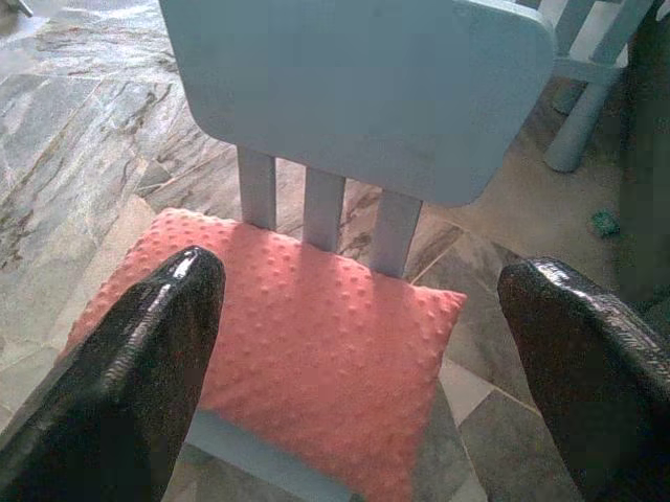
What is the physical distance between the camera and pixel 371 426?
390 mm

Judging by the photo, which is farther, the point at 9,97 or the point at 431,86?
the point at 9,97

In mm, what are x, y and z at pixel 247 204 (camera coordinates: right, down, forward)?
(-112, -48, 534)

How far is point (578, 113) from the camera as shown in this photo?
3.093 feet

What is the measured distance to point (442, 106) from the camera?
0.359 meters

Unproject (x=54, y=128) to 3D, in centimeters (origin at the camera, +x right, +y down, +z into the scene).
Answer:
(-78.7, -32.0, 117.9)

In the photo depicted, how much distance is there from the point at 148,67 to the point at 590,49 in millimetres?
1224

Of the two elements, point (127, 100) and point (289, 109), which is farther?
point (127, 100)

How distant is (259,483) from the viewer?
67.8cm

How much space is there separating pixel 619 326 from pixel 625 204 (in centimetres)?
94.7

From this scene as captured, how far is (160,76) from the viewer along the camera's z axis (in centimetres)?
131.0

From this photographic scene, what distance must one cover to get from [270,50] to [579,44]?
0.765 meters

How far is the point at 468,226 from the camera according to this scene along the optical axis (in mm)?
964

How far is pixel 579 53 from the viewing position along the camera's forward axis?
0.865 metres

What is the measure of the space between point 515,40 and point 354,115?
0.145 m

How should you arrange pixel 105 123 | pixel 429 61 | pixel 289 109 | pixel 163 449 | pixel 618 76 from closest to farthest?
pixel 163 449 < pixel 429 61 < pixel 289 109 < pixel 618 76 < pixel 105 123

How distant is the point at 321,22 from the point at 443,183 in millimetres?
179

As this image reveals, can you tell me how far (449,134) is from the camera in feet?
1.226

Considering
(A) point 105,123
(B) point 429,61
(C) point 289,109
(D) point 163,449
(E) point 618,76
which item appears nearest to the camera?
(D) point 163,449

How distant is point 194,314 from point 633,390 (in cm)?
7.3

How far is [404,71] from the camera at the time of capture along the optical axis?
0.353 metres

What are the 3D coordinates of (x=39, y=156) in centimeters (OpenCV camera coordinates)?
(-78.7, -22.8, 111.7)
